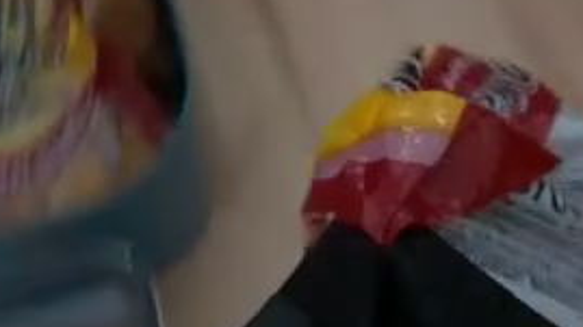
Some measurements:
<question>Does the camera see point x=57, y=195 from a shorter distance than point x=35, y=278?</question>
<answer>No</answer>
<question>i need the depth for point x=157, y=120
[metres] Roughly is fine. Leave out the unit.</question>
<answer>0.33</answer>
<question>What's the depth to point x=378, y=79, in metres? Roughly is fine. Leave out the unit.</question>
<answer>0.39</answer>
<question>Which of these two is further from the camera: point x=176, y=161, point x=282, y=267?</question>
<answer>point x=282, y=267</answer>
